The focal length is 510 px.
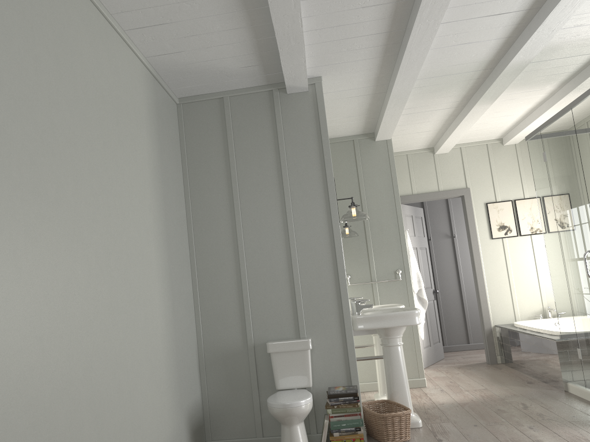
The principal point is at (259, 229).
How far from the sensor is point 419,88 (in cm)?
448

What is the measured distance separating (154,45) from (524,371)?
4.95m

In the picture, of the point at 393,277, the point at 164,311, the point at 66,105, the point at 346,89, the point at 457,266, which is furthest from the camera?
the point at 457,266

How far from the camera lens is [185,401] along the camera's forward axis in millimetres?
3442

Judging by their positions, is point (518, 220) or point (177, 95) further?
point (518, 220)

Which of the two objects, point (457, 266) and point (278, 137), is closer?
point (278, 137)

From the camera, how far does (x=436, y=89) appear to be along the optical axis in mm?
4536

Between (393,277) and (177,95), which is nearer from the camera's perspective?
(177,95)

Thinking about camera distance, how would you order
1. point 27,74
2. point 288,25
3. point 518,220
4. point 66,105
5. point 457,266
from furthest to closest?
point 457,266 > point 518,220 > point 288,25 > point 66,105 > point 27,74

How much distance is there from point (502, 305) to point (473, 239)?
881mm

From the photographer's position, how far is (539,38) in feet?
11.5

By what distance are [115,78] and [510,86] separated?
11.9 feet

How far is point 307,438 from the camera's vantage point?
3712 millimetres

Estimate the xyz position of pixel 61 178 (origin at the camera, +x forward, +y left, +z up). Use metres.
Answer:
(2.11, 0.82, 0.21)

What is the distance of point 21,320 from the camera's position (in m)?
1.73

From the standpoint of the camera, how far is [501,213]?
6375mm

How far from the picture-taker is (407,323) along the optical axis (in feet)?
12.7

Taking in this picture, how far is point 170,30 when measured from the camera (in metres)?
3.09

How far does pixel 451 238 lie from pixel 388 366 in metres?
4.22

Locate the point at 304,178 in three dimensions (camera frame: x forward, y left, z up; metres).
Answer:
(3.94, -0.35, 0.39)

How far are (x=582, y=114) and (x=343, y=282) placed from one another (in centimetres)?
218

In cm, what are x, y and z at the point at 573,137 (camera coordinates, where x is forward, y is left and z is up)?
(397, -245, 72)

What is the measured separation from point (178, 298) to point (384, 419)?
5.54ft
